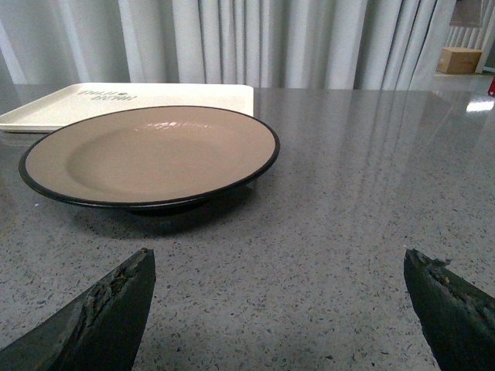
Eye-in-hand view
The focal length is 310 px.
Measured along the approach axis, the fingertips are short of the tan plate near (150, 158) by 0.22 metres.
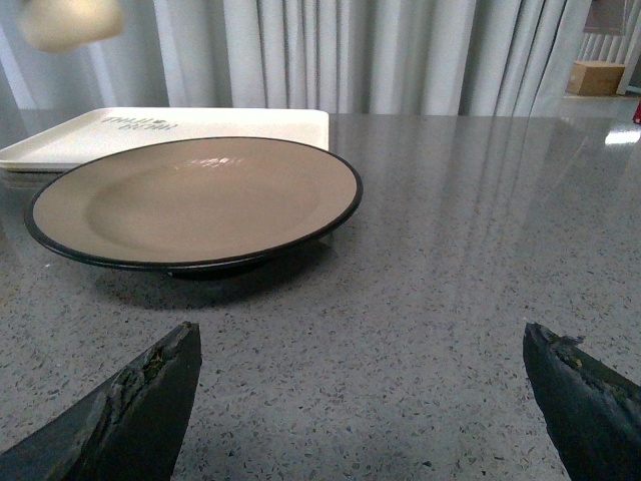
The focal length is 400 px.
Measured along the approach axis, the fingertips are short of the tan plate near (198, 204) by 0.22 metres.
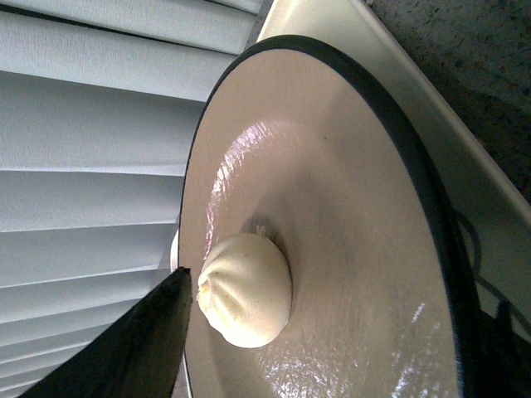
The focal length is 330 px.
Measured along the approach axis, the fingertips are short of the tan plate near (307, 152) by 0.05 metres.
